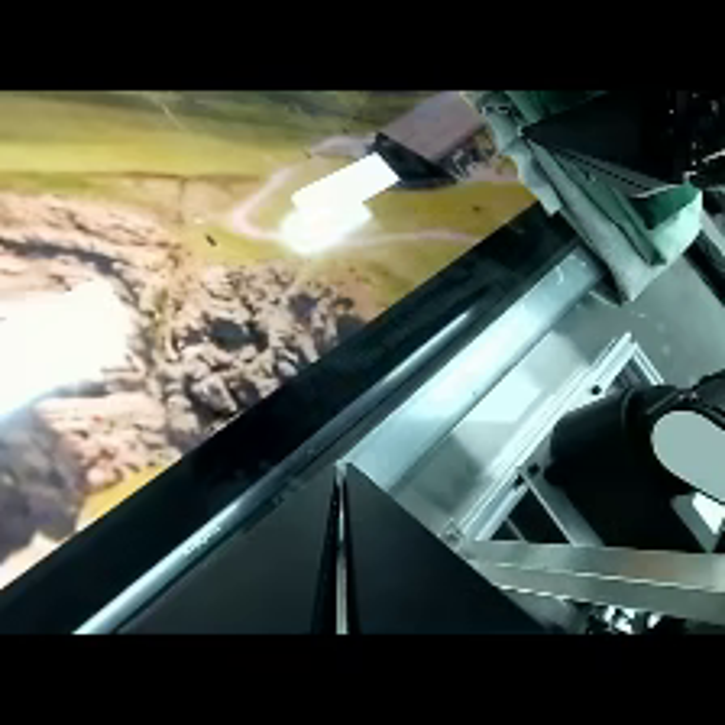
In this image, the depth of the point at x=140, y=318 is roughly fifty-one centimetres.
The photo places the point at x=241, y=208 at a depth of fifty-nine centimetres.
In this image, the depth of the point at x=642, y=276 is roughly eighty-two centimetres.
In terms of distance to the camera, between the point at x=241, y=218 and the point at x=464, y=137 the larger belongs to the point at x=464, y=137.
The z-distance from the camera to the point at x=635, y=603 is thirty-five centimetres.
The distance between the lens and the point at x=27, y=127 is fifty-one centimetres.
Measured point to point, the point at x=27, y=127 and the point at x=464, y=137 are forty-three centimetres apart.
